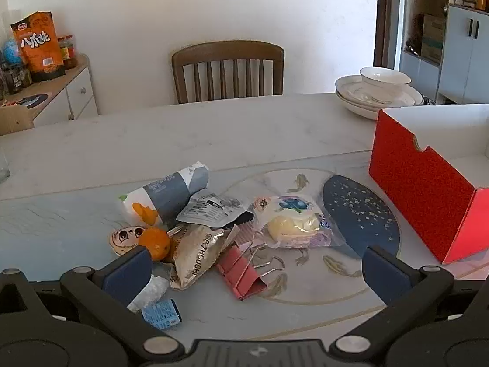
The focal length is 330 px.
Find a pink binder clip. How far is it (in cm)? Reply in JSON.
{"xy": [241, 274], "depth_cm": 31.9}
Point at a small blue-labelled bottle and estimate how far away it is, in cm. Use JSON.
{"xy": [161, 314], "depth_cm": 27.4}
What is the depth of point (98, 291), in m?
0.080
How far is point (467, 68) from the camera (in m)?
2.106
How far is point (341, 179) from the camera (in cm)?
49.0
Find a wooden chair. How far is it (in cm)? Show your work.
Location: (228, 52)
Edges: (173, 75), (284, 65)
Size in pixels = √((284 - 173)² + (75 - 65)²) = 111 px
Actual size ≈ 45.2 cm
Distance = focal length × actual size / size in pixels = 330 × 45.2 / 111 = 134.4 cm
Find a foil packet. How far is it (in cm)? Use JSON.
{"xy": [195, 254], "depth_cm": 32.4}
